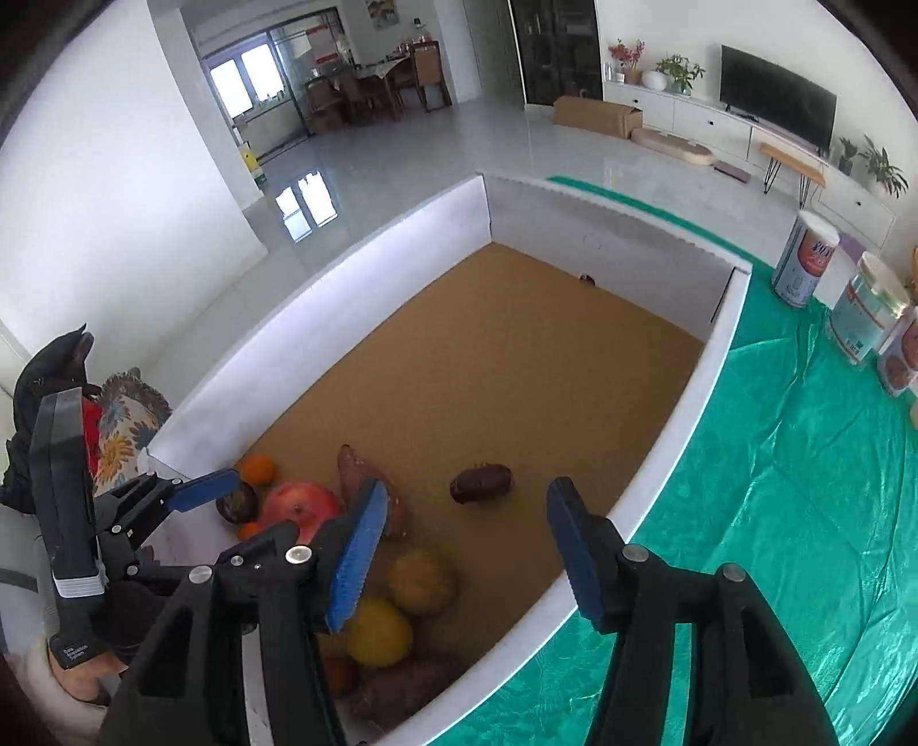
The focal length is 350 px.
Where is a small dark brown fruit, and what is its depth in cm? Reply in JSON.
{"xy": [489, 480], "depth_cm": 22.8}
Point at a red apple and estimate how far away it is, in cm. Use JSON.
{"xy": [304, 503], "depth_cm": 21.7}
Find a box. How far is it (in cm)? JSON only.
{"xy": [603, 117], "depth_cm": 175.9}
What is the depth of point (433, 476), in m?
0.257
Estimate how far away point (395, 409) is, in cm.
29.4
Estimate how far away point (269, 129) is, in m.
3.228
